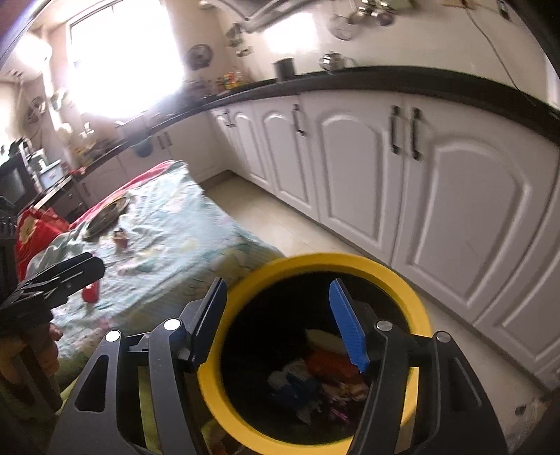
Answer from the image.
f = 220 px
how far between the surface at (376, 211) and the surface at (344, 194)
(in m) Straight-line distance, the surface at (376, 211) to the surface at (344, 194): 0.144m.
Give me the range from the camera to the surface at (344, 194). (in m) The distance from the camera to the surface at (344, 194) is 0.754m.
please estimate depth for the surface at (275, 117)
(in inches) Measured from the camera, the surface at (275, 117) is 33.3in away.
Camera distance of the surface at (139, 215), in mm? Seen from the camera, the surface at (139, 215) lies at a depth of 451mm.
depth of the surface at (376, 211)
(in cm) The surface at (376, 211) appears at a camera distance of 65.5cm.
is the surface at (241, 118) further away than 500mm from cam yes
